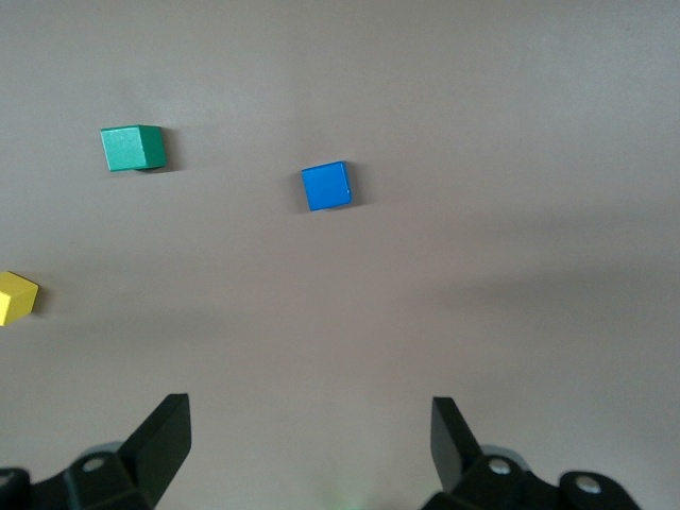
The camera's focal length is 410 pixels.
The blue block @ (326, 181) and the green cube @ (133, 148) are 23cm apart.
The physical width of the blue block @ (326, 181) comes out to 5cm.
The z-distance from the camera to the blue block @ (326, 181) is 48cm.
